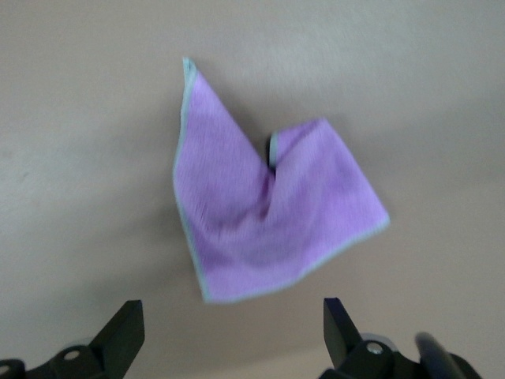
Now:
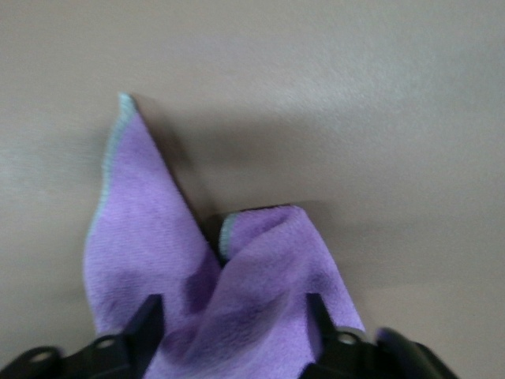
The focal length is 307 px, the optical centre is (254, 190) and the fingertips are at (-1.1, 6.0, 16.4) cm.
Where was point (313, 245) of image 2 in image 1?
[336, 145]
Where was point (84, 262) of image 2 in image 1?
[177, 184]
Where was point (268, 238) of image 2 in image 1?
[304, 142]
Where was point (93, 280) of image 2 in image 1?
[186, 195]
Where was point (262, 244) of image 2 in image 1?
[301, 147]
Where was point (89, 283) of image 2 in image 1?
[184, 197]
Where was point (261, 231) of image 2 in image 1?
[298, 139]
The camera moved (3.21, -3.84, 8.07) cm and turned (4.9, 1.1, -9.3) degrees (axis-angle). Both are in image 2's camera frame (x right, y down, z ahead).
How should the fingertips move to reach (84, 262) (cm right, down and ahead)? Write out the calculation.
Match in image 1: (177, 184)
Lens distortion: small
With the camera's turn undone = (177, 184) rotated by (-4.9, -1.1, 9.3) degrees = (171, 197)
Shift in x = 171 - 84 = 87 px
Pixels from centre = 171 - 254 = -83 px
Depth = (focal length × move right - pixels from centre × move ahead) / shift = (307 × 3.21 - (-83) × 8.07) / 87 = (985.47 - (-669.81)) / 87 = 1655.28 / 87 = 19.0 cm
Right of the camera = (x - centre x) × depth / focal length = (84 - 254) × 19.0 / 307 = -10.5 cm
Down from the camera = (y - centre y) × depth / focal length = (262 - 190) × 19.0 / 307 = 4.5 cm
Offset = (right, down, depth) - fingertips = (-10.5, 4.5, 19.0) - (-1.1, 6.0, 16.4) = (-9.4, -1.5, 2.6) cm
Between the fingers? no
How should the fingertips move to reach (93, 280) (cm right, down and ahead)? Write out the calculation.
Match in image 1: (186, 195)
Lens distortion: small
With the camera's turn undone = (186, 195) rotated by (-4.9, -1.1, 9.3) degrees = (178, 210)
Shift in x = 178 - 93 = 85 px
Pixels from centre = 178 - 254 = -76 px
Depth = (focal length × move right - pixels from centre × move ahead) / shift = (307 × 3.21 - (-76) × 8.07) / 85 = (985.47 - (-613.32)) / 85 = 1598.79 / 85 = 18.8 cm
Right of the camera ≈ -10.0 cm
Down from the camera ≈ 5.6 cm
Offset = (right, down, depth) - fingertips = (-10.0, 5.6, 18.8) - (-1.1, 6.0, 16.4) = (-8.9, -0.4, 2.4) cm
Between the fingers? no
